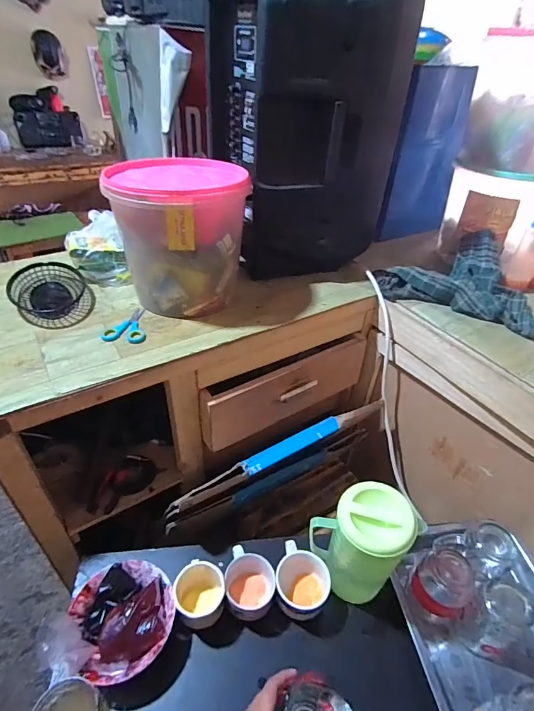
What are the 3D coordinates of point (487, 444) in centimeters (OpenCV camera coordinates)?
(45.9, 18.5, 80.5)

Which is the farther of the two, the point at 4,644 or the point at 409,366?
the point at 4,644

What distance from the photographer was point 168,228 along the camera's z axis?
2.110ft

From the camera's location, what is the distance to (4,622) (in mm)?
1243

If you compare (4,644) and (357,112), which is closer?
(357,112)

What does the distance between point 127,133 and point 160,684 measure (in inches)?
63.11

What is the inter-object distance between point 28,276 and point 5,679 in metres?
1.197

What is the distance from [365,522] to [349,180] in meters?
0.639

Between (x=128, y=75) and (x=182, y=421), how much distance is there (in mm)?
1204

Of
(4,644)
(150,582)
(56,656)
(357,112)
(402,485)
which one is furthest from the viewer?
(4,644)

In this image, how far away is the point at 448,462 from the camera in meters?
0.887

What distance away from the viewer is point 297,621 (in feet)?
2.056

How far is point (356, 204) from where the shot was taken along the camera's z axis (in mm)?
831

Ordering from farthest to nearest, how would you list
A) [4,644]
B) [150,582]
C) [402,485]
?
[4,644], [402,485], [150,582]

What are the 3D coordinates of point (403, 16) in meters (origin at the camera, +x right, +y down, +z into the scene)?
(0.230, -0.574, 0.654)

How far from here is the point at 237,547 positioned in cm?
66.0

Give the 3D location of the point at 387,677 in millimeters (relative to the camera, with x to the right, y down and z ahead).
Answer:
(174, 466, 559)

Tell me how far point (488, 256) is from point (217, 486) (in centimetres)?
79.1

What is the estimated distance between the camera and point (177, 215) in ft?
2.070

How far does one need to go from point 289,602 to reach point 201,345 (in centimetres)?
44.6

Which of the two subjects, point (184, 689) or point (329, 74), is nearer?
point (184, 689)

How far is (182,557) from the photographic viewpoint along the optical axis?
696mm

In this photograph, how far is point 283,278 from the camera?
0.897 metres
